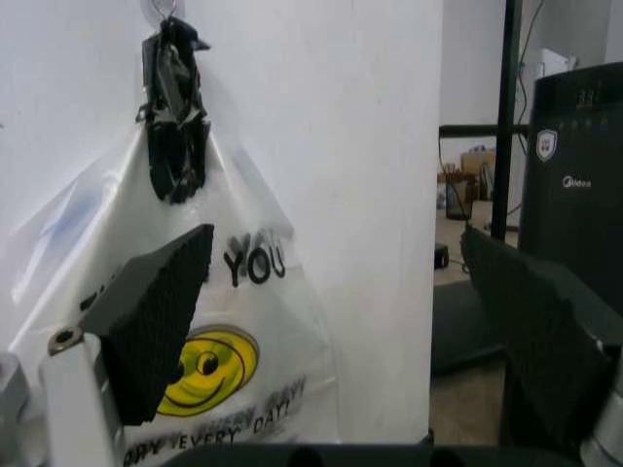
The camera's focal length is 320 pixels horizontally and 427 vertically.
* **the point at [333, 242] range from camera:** 469 mm
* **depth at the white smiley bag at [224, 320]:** 343 mm
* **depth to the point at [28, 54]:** 247 mm
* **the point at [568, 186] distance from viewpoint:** 583 mm
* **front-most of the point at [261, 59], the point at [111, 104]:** the point at [111, 104]
